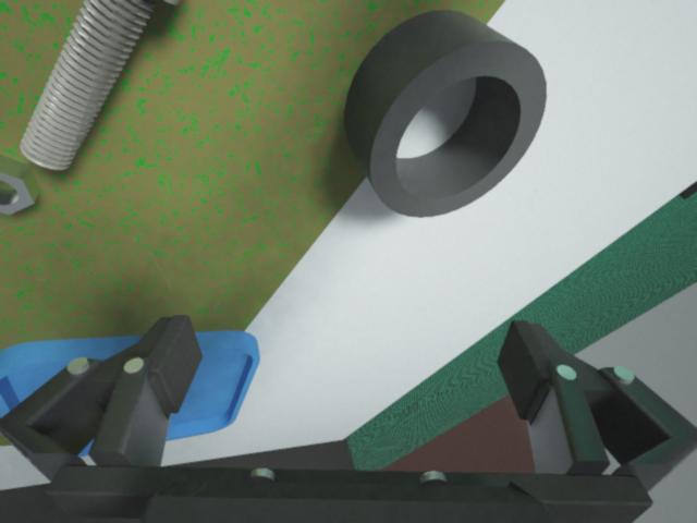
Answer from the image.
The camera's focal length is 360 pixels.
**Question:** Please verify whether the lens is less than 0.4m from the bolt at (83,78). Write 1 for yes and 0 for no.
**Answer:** 1

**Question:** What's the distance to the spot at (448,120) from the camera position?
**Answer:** About 0.246m.

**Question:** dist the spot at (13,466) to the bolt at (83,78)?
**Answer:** About 0.512m.

